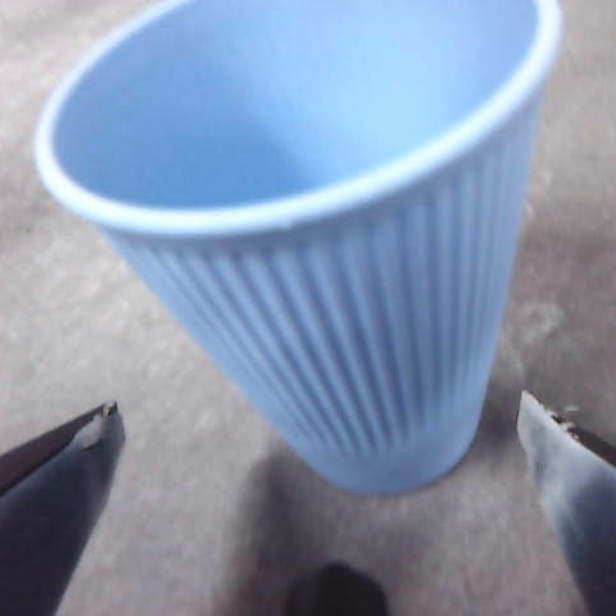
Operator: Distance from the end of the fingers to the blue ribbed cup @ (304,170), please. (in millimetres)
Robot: 58 millimetres
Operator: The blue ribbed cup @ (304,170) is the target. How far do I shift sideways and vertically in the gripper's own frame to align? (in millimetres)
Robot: left 5 millimetres / up 53 millimetres
